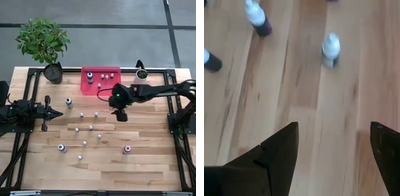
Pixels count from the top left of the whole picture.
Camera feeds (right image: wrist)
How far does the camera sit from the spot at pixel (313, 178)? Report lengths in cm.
Roughly 17.7 centimetres from the viewpoint.
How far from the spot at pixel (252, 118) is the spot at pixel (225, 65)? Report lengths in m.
roughly 0.073 metres
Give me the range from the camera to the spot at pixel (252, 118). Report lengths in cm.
It's roughly 19.8 centimetres from the lens.
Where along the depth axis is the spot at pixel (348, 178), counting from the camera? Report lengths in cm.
It's 17.3 centimetres away.
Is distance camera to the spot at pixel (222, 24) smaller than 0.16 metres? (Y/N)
N
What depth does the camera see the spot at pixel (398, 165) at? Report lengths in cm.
7.1 centimetres or so.
